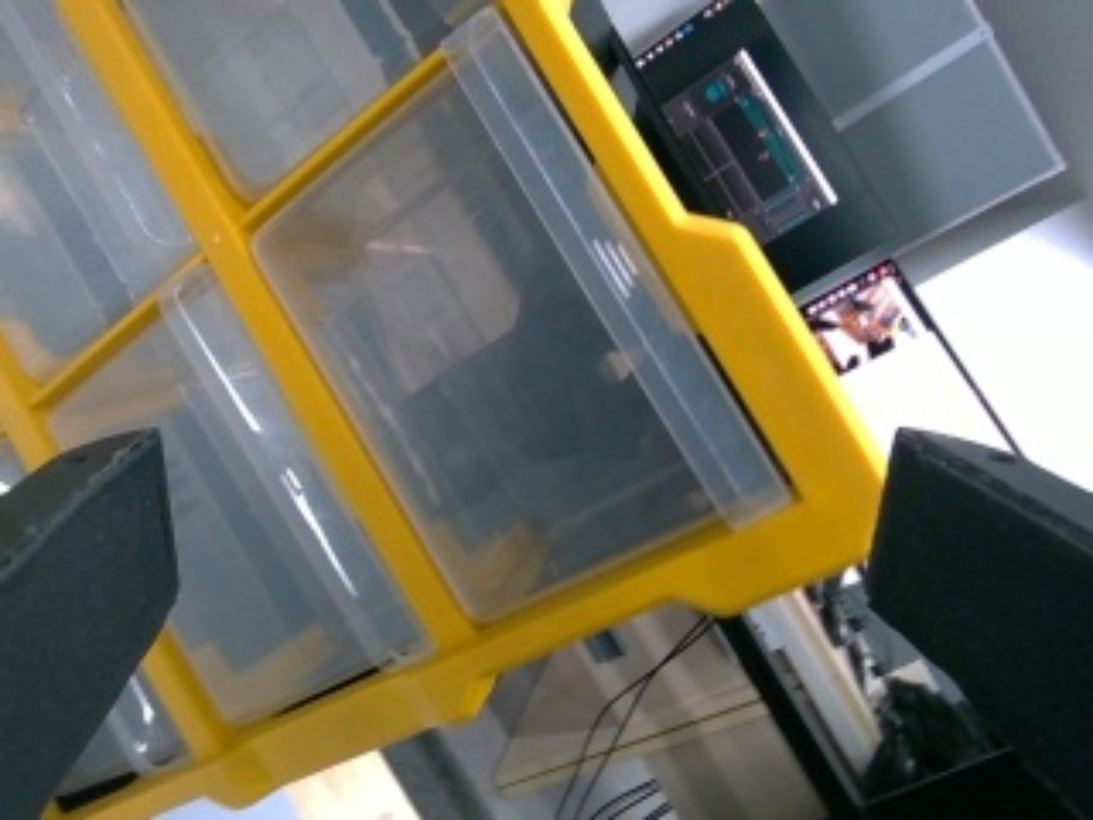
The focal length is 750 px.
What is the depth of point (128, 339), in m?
0.21
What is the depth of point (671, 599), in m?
0.16
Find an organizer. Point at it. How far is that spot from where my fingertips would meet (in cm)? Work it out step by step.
Where the fingertips would meet: pixel (514, 453), depth ≈ 11.2 cm
Organizer: pixel (288, 616), depth ≈ 21.0 cm
Ahead = object depth − fingertip depth = 21.0 − 11.2 = 9.8 cm
Right of the fingertips ≈ -5.6 cm
Down from the fingertips ≈ 5.2 cm
Total distance = √(ahead² + right² + down²) = √(9.8² + (-5.6)² + 5.2²) = 12.4 cm
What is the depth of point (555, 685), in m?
1.83
